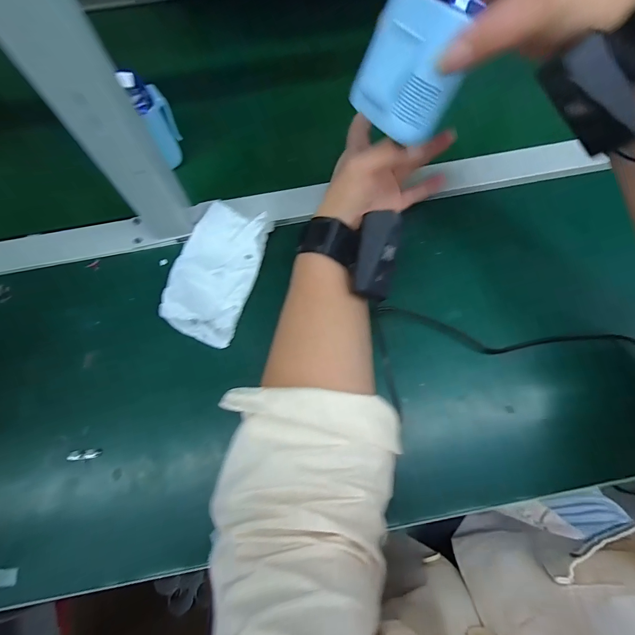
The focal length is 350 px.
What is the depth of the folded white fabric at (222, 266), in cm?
34.7
